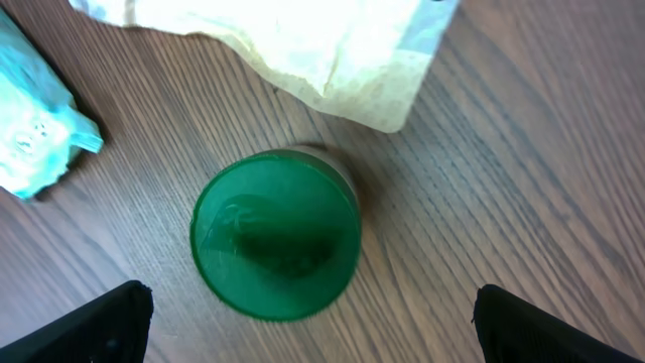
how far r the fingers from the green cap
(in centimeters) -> 3.8
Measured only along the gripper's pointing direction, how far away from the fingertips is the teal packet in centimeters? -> 11.2
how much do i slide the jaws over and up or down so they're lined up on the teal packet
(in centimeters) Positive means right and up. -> [-16.1, 1.8]
